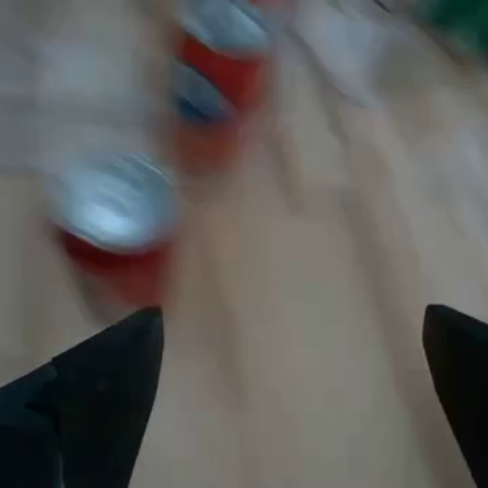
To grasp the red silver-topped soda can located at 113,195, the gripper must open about 5.3cm.
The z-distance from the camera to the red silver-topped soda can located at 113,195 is 20.9cm.
